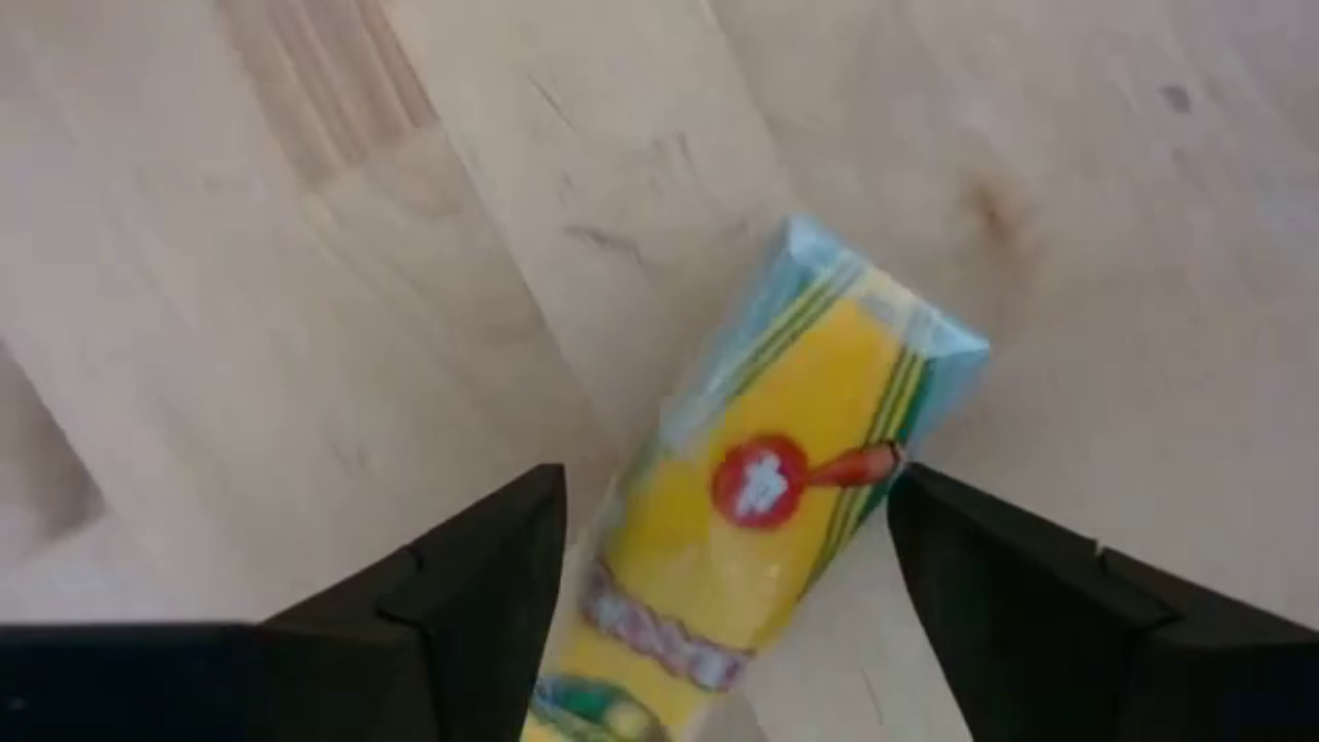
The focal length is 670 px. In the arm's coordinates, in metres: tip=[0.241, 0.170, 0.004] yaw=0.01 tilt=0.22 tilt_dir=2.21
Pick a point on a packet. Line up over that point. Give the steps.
Packet: at (773, 495)
Going straight down, the gripper lands at: (730, 487)
Error right in the picture ~ 0.007 m
Error up in the picture ~ 0.006 m
Picture right, in the arm's axes = (cos(yaw), sin(yaw)) = (cos(0.01), sin(0.01)) = (1.000, 0.010)
Picture up, in the arm's axes = (-sin(yaw), cos(yaw)) = (-0.010, 1.000)
Move = error right * picture right + error up * picture up = 0.007 * (1.000, 0.010) + 0.006 * (-0.010, 1.000) = (0.007, 0.006) m
Goal = tip + move = (0.241, 0.170) + (0.007, 0.006) = (0.248, 0.176) m
Distance to move = sqrt(0.007**2 + 0.006**2) = 0.009 m
Lined up before moving (within 0.02 m)? 0.009 < 0.02, so yes
